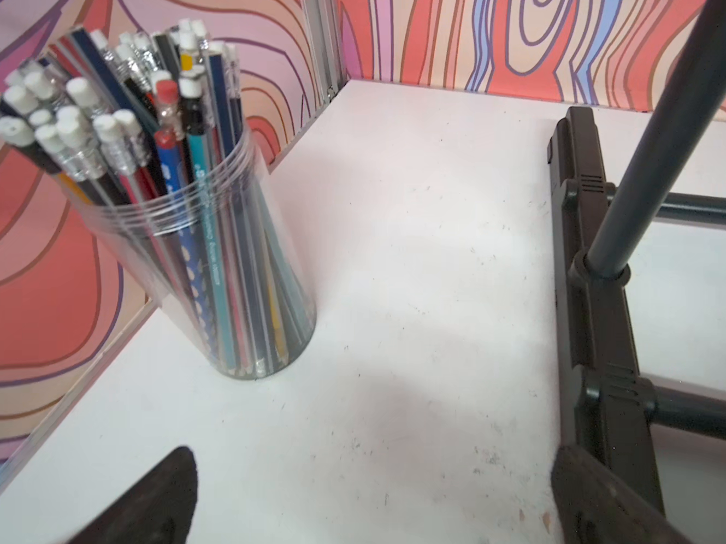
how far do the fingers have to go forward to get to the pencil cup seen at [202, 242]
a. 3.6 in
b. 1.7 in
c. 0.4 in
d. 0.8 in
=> a. 3.6 in
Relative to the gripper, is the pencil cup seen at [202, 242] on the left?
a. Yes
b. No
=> a. Yes
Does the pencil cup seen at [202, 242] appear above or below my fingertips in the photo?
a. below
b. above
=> b. above
